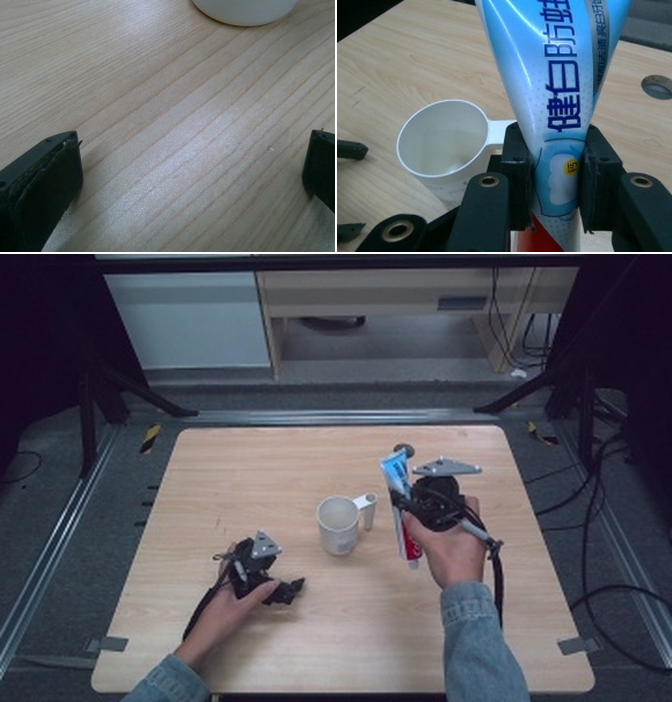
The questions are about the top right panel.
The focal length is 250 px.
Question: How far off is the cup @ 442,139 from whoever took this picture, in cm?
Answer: 25.5 centimeters

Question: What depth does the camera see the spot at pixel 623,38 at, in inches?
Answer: 53.0 inches

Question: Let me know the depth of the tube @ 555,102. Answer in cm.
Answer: 7.8 centimeters

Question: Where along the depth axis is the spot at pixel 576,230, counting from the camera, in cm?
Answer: 9.2 centimeters

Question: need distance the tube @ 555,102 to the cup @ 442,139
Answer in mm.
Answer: 195 millimeters

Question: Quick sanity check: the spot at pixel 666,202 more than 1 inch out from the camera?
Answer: yes

